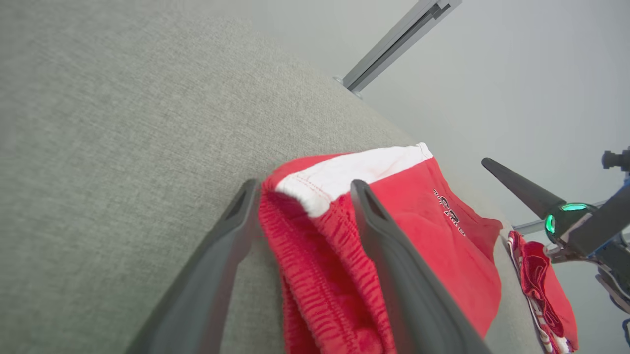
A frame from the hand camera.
The picture puts pixel (518, 316) at a depth of 30 centimeters.
The picture puts pixel (194, 35) at a depth of 19 centimeters.
The picture puts pixel (77, 320) at a depth of 8 centimeters.
The picture puts pixel (383, 143) at a depth of 30 centimeters.
